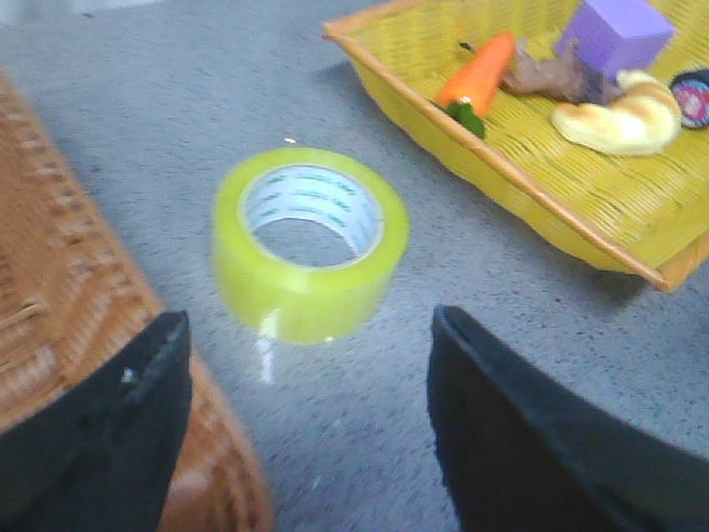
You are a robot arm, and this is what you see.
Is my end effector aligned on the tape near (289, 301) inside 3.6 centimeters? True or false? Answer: false
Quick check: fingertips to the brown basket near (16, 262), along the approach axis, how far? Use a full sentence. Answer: Ignoring sideways offset, the brown basket near (16, 262) is ahead of the fingertips along the gripper's axis by 19.3 centimeters.
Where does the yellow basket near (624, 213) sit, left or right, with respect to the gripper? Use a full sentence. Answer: In the photo, the yellow basket near (624, 213) is found to the right of the gripper.
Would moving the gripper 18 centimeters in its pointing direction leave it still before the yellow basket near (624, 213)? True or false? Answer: true
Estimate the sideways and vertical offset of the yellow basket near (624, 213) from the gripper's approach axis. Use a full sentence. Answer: In the gripper's own frame, pointing the fingers straight at the yellow basket near (624, 213) calls for a shift of 23.0 centimeters right and 8.8 centimeters down.
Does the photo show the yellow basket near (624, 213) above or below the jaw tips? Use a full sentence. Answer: In the photo, the yellow basket near (624, 213) is above the jaw tips.
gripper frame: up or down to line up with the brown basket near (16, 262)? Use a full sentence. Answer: For pointing at the brown basket near (16, 262), the required vertical shift in the gripper's frame is down.
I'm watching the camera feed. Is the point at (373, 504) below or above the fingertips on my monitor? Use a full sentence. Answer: In the image, the point at (373, 504) is below the fingertips.
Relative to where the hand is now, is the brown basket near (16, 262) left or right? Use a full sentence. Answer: Horizontally, the brown basket near (16, 262) is offset from the gripper to the left.
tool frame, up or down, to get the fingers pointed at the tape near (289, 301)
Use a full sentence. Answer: In gripper coordinates, pointing straight at the tape near (289, 301) requires the gripper to move down.
